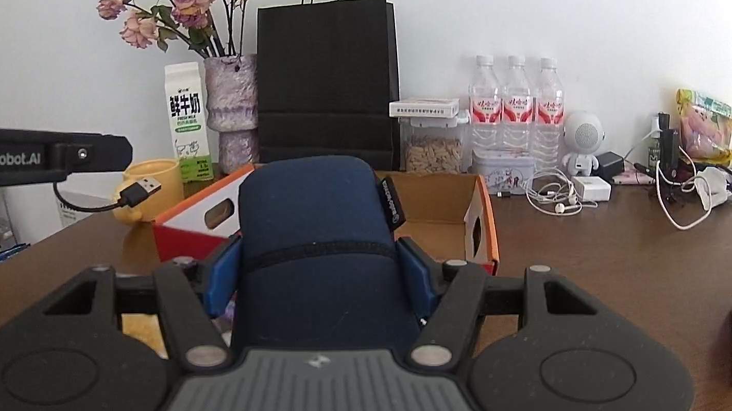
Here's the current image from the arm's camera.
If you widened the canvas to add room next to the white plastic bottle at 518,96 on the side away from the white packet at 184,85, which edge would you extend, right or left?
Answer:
right
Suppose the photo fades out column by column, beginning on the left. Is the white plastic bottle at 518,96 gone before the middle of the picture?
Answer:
no
